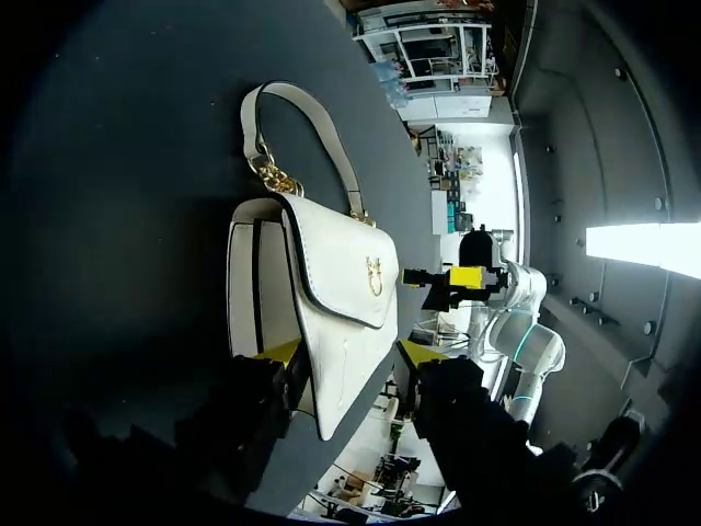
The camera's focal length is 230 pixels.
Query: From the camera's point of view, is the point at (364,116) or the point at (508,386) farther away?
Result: The point at (508,386)
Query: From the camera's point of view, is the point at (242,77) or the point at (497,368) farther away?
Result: The point at (497,368)
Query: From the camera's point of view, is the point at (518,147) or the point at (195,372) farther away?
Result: The point at (518,147)
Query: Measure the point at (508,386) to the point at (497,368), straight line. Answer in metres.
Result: Around 0.63 meters
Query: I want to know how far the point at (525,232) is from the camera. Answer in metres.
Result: Around 4.22 meters
